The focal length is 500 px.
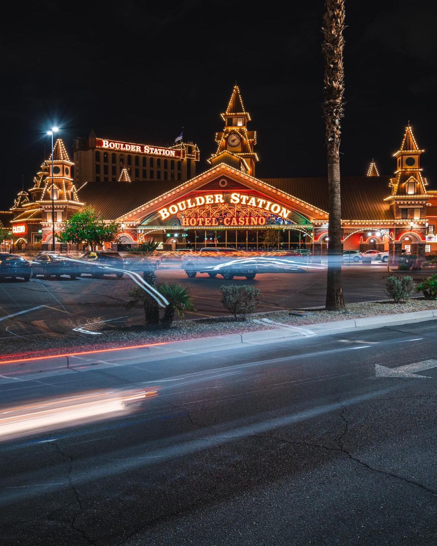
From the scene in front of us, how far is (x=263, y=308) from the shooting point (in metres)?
15.8

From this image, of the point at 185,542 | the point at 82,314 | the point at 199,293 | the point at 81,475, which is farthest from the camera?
the point at 199,293

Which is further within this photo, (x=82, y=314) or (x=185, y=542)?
(x=82, y=314)

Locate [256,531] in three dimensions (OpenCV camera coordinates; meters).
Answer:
(0.27, 1.85, 3.55)

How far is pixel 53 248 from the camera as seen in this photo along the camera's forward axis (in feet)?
154

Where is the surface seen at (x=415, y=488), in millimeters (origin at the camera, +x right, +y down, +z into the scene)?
(1662, 1819, 4203)

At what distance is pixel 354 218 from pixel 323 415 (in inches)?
1898

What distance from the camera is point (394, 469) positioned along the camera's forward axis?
15.0ft

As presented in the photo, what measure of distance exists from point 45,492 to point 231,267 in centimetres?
2464

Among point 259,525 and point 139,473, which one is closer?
point 259,525

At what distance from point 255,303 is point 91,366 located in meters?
5.64

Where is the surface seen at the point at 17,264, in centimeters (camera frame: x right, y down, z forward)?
(-1054, -44, 2603)

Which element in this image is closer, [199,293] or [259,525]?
[259,525]

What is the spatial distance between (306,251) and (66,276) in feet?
74.2

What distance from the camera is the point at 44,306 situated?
15.9 m

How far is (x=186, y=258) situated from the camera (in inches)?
1243

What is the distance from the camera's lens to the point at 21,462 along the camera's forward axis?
4758 mm

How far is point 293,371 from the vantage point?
27.0ft

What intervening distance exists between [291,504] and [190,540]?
2.95 feet

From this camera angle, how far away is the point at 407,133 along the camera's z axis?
2125 inches

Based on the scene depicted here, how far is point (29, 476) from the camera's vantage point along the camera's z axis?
4461 millimetres

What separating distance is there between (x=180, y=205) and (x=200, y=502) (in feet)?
153

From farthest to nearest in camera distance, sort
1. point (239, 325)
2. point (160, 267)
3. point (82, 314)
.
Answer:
point (160, 267), point (82, 314), point (239, 325)
